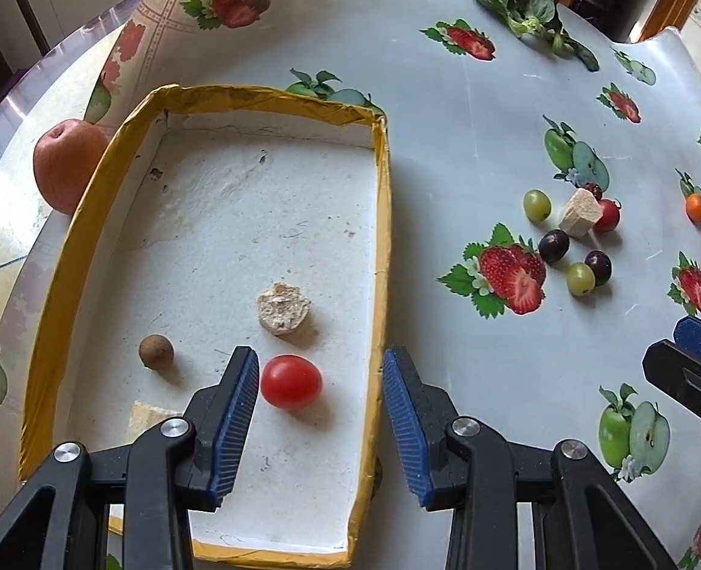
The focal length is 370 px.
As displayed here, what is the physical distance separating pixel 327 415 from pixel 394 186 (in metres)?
0.174

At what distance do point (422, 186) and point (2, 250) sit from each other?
1.320ft

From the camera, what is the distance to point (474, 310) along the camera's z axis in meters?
0.249

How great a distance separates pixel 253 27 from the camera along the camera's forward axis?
0.988ft

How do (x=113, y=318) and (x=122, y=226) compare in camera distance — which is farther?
(x=122, y=226)

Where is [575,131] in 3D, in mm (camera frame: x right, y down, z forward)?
(251, -161, 332)

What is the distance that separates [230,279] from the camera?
0.234 metres

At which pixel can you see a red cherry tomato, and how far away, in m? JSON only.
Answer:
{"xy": [291, 381], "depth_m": 0.189}

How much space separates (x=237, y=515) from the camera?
17.7cm

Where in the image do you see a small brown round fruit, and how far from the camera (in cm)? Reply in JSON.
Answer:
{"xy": [155, 350], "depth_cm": 18.8}

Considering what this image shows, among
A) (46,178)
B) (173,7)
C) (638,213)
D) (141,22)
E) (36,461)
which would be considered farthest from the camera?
(638,213)

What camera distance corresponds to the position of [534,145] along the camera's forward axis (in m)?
0.315

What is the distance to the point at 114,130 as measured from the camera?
26.7 centimetres

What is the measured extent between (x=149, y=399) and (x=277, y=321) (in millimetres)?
94

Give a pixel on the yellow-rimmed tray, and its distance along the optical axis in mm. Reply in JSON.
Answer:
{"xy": [382, 250], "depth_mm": 218}

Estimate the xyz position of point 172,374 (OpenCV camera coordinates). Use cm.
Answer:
(-10.7, 5.6, 20.4)

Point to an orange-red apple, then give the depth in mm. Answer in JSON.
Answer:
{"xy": [65, 165], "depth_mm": 198}

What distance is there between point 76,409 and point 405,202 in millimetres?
275

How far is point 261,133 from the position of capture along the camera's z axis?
10.97 inches

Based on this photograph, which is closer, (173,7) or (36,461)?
(36,461)

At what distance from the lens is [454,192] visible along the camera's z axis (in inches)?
11.27
